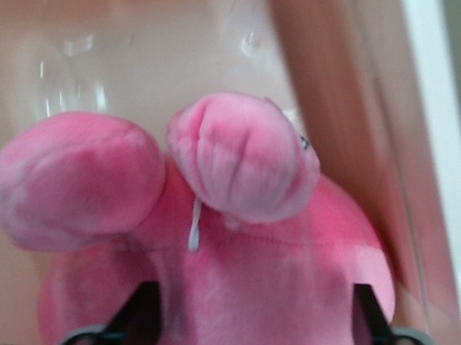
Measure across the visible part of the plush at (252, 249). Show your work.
Real span ≈ 14.8 cm
Endpoints: (46, 276), (375, 234)
Apparent span = sqrt((375 - 46)^2 + (276 - 234)^2) = 332 px
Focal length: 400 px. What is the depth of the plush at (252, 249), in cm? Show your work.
Depth = focal length * real span / apparent span = 400 * 14.8 / 332 = 17.8 cm
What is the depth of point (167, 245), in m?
0.17
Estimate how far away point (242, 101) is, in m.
0.15
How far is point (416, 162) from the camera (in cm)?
25.9
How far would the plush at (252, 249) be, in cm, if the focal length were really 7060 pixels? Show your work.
Depth = focal length * real span / apparent span = 7060 * 14.8 / 332 = 314.7 cm
